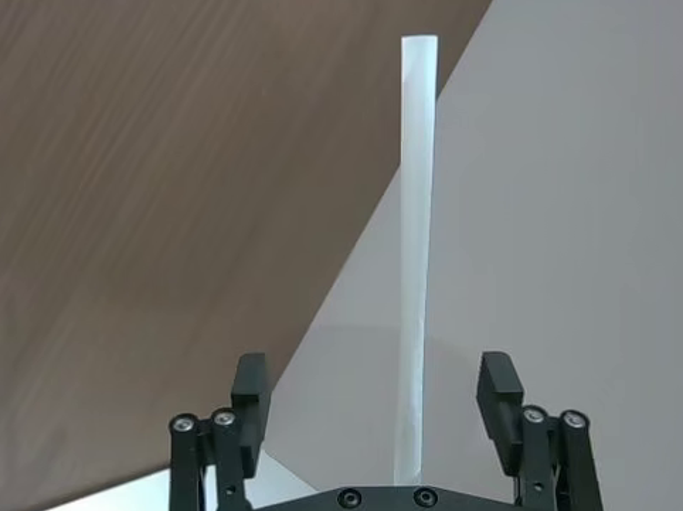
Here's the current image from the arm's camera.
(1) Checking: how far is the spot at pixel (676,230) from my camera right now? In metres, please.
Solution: 0.510 m.
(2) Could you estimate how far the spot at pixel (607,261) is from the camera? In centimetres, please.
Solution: 53.8 cm.
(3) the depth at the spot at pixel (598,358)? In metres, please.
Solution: 0.535 m.
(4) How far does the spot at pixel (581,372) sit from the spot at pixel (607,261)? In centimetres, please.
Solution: 11.3 cm.
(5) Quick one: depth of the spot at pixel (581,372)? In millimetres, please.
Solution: 541 mm.
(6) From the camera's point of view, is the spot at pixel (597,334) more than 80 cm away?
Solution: No.
